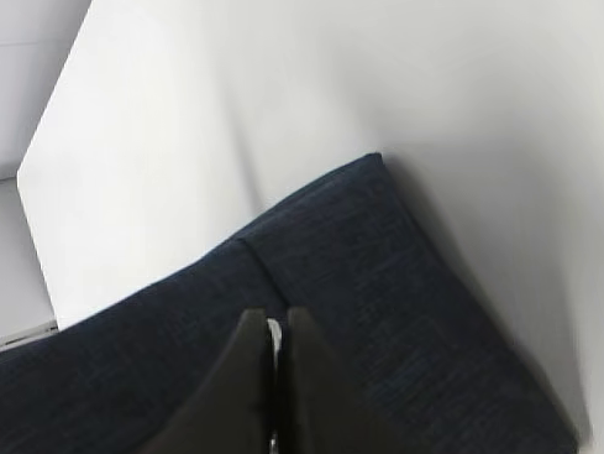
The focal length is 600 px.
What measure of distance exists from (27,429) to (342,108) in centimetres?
17.6

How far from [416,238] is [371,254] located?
0.080 feet

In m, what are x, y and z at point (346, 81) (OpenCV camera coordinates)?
(0.018, -0.061, 0.254)

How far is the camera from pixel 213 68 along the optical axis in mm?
336

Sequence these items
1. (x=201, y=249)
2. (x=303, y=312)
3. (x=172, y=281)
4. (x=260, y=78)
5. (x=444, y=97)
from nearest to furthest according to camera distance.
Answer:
(x=303, y=312), (x=172, y=281), (x=444, y=97), (x=260, y=78), (x=201, y=249)

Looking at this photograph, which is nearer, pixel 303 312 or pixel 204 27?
pixel 303 312

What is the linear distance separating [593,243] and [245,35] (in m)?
0.192

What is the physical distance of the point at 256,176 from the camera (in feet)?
1.083

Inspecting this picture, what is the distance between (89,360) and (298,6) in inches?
7.14

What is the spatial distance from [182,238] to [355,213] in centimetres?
24.8

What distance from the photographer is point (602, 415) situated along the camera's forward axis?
0.203 metres

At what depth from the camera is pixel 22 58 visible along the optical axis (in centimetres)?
56.7

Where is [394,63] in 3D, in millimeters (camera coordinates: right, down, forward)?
(35, -62, 230)

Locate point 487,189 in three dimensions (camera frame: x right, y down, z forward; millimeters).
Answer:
(64, -13, 214)

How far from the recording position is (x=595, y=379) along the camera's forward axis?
201mm

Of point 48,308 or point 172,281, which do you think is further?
point 48,308

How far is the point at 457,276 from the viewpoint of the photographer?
0.234 meters

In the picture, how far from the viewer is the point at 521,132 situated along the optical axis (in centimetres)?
19.7

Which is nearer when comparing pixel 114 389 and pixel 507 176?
pixel 114 389

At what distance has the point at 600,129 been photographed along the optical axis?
17.7 cm

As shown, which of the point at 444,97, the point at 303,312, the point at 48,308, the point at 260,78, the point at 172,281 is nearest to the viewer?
the point at 303,312

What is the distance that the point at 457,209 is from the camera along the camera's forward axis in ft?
0.742

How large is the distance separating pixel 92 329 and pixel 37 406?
21mm
